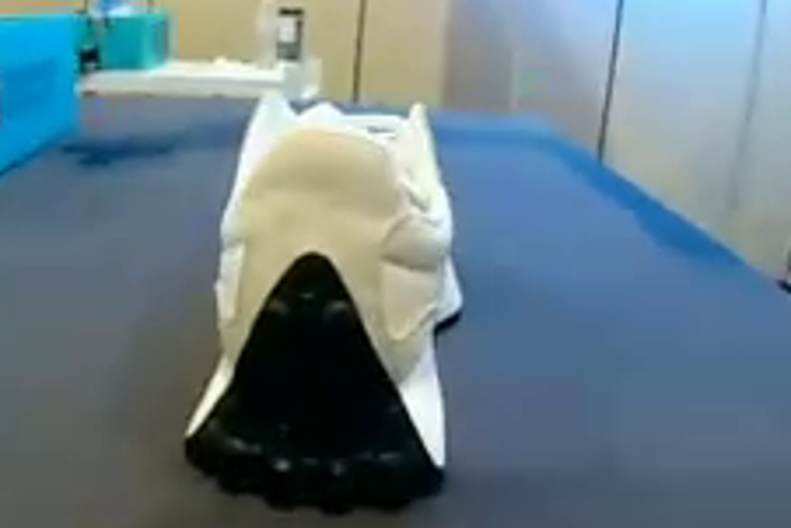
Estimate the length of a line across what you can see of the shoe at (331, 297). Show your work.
Real span: about 12.5 cm
Edges: (309, 503), (351, 117)
Span in the image = sqrt((351 - 309)^2 + (503 - 117)^2) = 388 px
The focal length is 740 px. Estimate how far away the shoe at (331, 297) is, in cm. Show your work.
Distance = focal length * real span / span in the image = 740 * 12.5 / 388 = 23.8 cm
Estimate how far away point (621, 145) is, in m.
2.308
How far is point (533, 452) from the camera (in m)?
0.285
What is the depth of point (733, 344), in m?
0.405
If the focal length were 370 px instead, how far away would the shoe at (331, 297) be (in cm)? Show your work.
Distance = focal length * real span / span in the image = 370 * 12.5 / 388 = 11.9 cm
